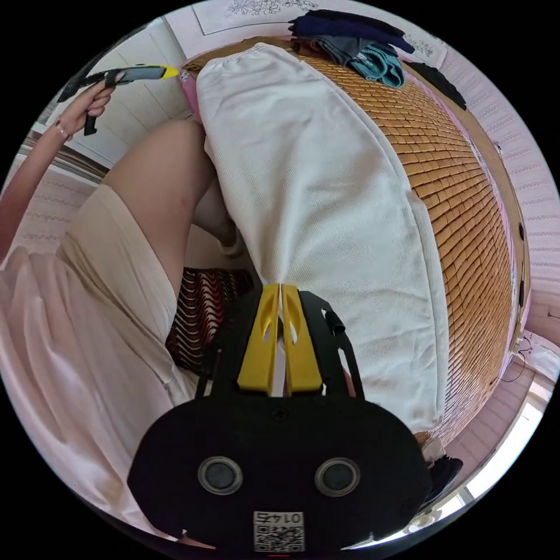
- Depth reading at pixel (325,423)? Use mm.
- about 41 mm
